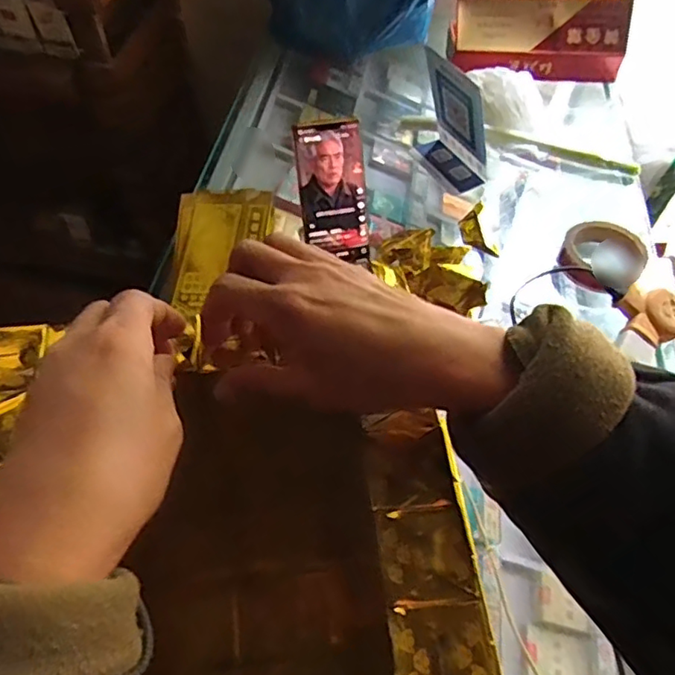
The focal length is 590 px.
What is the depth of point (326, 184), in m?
0.657
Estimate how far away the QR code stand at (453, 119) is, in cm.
80.2
